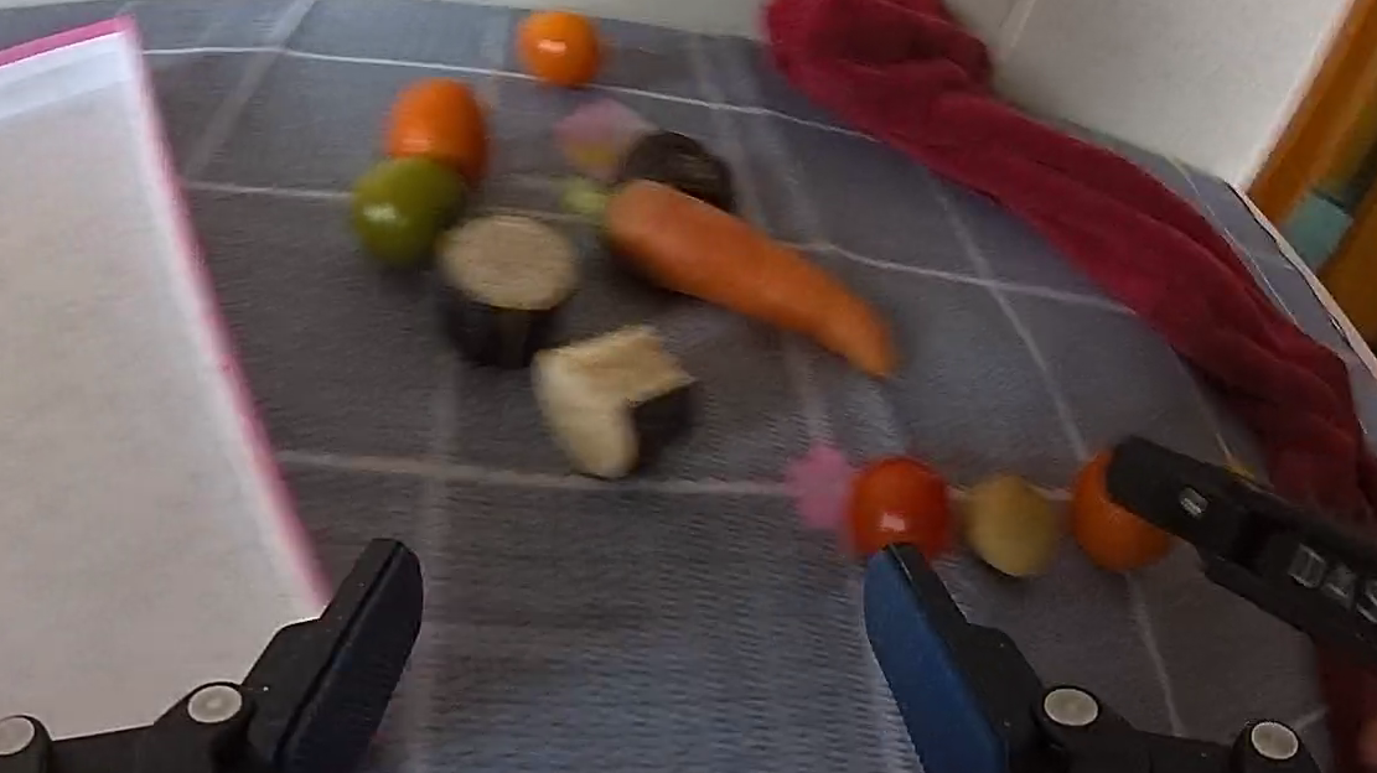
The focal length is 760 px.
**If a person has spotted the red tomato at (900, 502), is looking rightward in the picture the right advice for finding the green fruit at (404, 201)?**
no

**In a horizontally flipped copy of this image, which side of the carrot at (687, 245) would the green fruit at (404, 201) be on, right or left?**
right

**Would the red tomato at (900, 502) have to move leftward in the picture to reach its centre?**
yes

